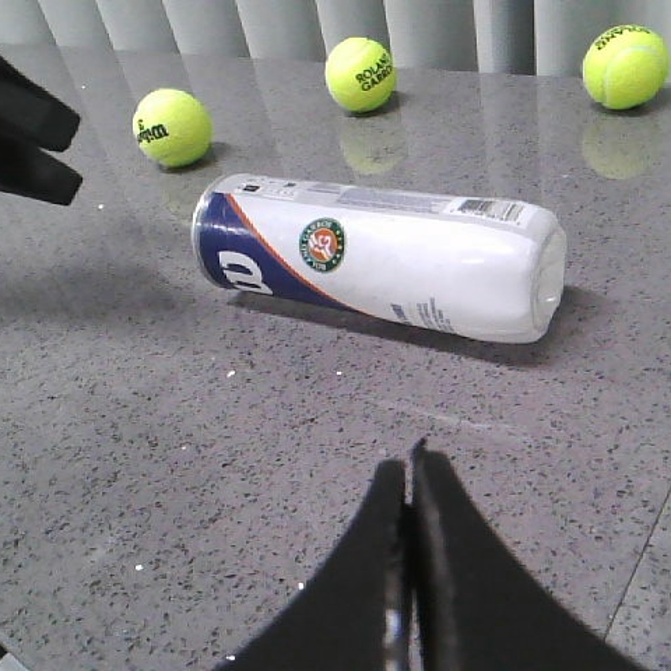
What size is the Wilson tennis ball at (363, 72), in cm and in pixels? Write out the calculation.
True size ≈ 6.3 cm
Endpoints: (328, 83), (392, 65)
Apparent size = sqrt((392 - 328)^2 + (83 - 65)^2) = 66 px
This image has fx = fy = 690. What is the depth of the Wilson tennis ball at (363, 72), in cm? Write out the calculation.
Distance from the camera = focal length * true size / apparent size = 690 * 6.3 / 66 = 65.9 cm
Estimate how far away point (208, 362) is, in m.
0.390
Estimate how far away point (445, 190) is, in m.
0.521
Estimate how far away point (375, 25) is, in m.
0.803
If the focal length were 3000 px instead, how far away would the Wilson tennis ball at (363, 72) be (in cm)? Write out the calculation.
Distance from the camera = focal length * true size / apparent size = 3000 * 6.3 / 66 = 286.4 cm
